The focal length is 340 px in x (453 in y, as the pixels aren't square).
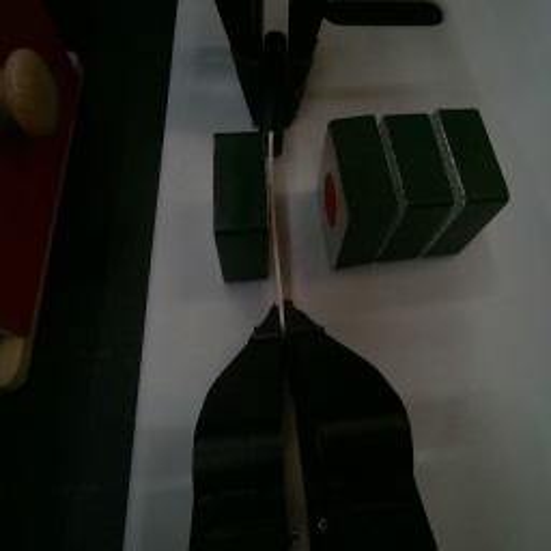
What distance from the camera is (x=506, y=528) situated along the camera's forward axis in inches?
5.49

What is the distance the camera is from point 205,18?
8.69 inches

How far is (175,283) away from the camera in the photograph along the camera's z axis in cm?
16.6

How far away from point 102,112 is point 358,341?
0.176 metres

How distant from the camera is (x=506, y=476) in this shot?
14.6 cm

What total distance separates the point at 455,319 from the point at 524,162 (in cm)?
9.5

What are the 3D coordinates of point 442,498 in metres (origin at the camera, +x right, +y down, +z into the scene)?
(0.071, 0.071, 0.143)

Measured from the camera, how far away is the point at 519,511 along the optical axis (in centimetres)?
14.2

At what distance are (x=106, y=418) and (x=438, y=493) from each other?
0.146 metres

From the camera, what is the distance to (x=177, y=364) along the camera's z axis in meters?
0.154

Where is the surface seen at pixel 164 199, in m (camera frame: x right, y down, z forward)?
(-0.060, -0.031, 0.180)

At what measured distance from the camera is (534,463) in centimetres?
14.8

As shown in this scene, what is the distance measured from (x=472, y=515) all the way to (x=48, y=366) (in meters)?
0.193

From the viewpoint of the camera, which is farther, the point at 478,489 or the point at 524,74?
the point at 524,74

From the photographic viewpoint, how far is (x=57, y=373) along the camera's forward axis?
153 mm

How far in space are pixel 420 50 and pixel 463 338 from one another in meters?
0.150

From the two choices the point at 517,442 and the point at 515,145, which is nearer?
the point at 517,442

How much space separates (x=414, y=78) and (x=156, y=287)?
18.6 cm

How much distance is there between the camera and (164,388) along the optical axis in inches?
5.95

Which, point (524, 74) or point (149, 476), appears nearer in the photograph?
point (149, 476)

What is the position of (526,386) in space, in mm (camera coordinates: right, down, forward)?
(118, 39, 158)
